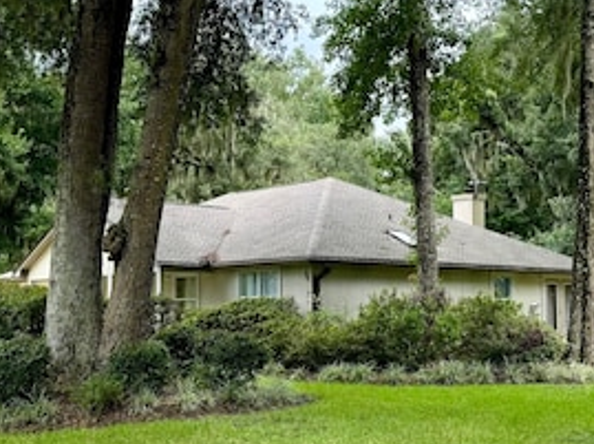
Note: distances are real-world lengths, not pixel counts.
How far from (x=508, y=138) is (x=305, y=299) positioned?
15754 millimetres

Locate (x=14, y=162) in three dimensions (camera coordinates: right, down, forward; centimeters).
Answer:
(-1025, -212, 3017)

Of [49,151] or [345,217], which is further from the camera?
[49,151]

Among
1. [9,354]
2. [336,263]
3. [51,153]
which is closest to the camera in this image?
[9,354]

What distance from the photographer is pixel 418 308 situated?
14.9 meters

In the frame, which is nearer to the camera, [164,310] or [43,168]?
[164,310]

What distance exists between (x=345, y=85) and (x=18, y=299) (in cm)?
688

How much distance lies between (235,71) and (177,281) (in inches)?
389

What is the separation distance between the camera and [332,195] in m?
22.7

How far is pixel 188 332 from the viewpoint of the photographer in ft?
38.6

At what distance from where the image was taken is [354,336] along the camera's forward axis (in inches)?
595

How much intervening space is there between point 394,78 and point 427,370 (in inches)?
221

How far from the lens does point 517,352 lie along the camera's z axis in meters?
14.9

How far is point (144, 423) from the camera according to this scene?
31.6 feet

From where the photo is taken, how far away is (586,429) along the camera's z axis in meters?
8.93

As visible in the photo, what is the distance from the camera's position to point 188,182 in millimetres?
34675

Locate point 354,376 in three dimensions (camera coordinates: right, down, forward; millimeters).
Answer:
(1025, 2772, 14584)

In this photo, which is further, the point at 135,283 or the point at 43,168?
the point at 43,168

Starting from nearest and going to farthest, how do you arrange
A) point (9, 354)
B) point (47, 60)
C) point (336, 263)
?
1. point (9, 354)
2. point (47, 60)
3. point (336, 263)

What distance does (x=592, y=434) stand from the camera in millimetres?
8622

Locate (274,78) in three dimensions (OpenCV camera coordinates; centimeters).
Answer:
(-133, -864, 5049)

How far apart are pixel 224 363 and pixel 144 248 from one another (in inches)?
74.0

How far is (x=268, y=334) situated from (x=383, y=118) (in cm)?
535
